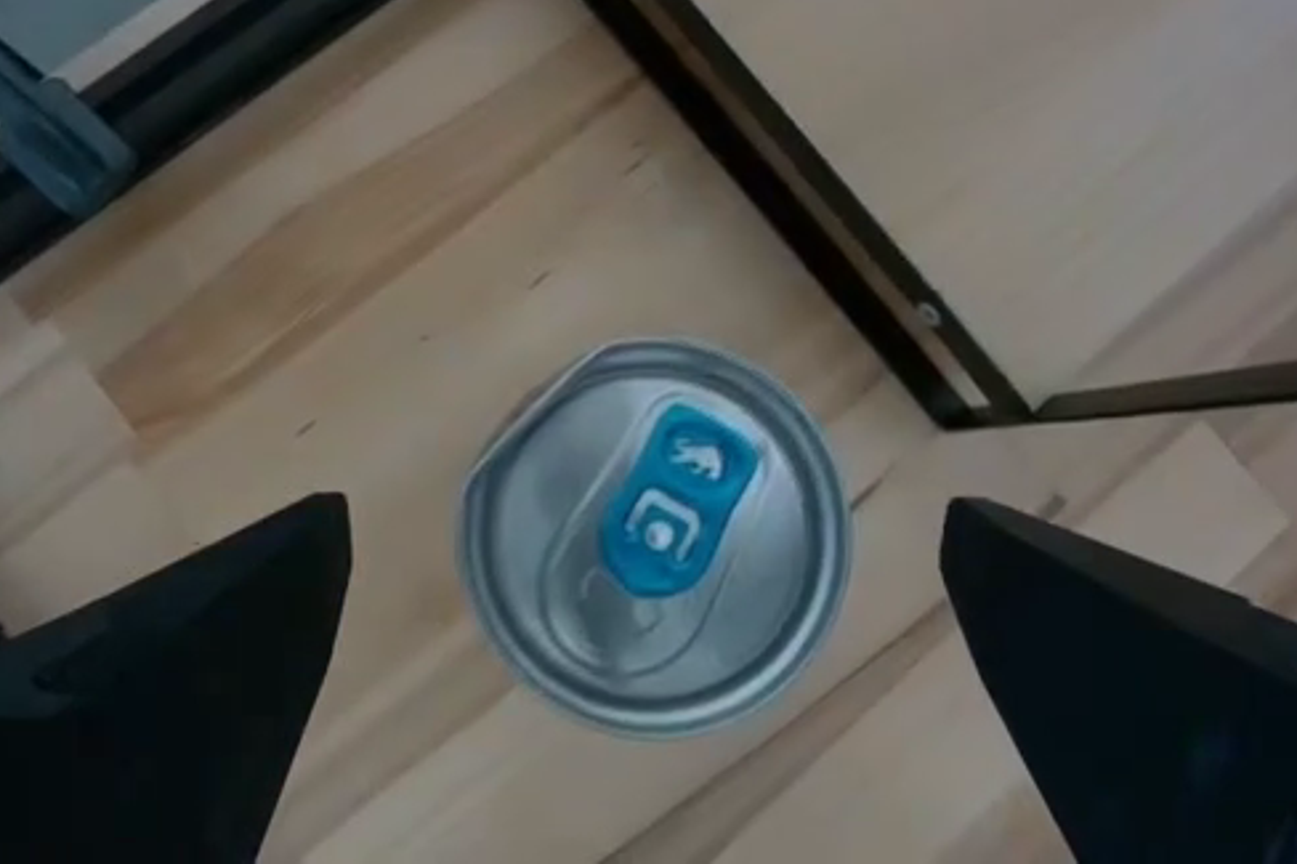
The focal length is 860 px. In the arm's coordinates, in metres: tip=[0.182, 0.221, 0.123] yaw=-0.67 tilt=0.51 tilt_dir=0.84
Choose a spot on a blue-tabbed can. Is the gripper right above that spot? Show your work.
Blue-tabbed can: pixel (657, 538)
Going straight down, the gripper lands at: (666, 544)
Error right in the picture ~ -0.001 m
Error up in the picture ~ 0.000 m
Picture right, in the arm's axes = (cos(yaw), sin(yaw)) = (cos(-0.67), sin(-0.67)) = (0.784, -0.621)
Picture up, in the arm's axes = (-sin(yaw), cos(yaw)) = (0.621, 0.784)
Move = error right * picture right + error up * picture up = -0.001 * (0.784, -0.621) + 0.000 * (0.621, 0.784) = (-0.001, 0.001) m
New position = tip + move = (0.182, 0.221) + (-0.001, 0.001) = (0.181, 0.222) m
Distance to move = sqrt((-0.001)**2 + 0.001**2) = 0.001 m
Lined up (within 0.02 m)? 0.001 < 0.02, so yes
